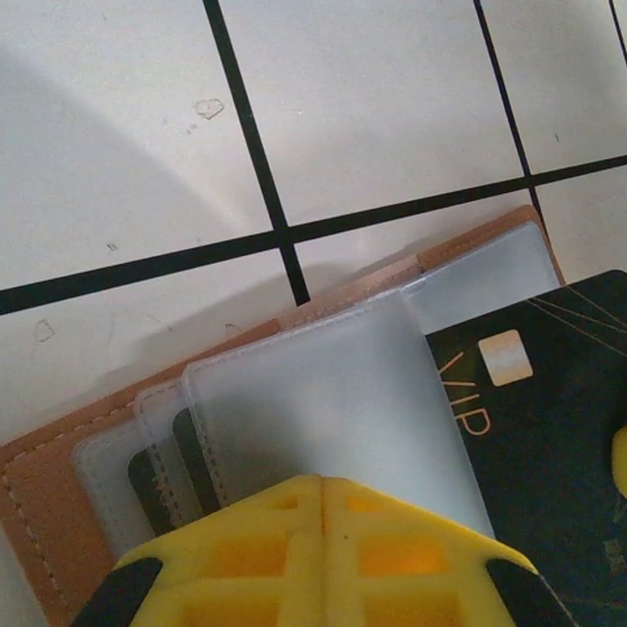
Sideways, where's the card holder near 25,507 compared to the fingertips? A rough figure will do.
left 2 in

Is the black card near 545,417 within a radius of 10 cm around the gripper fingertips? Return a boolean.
true

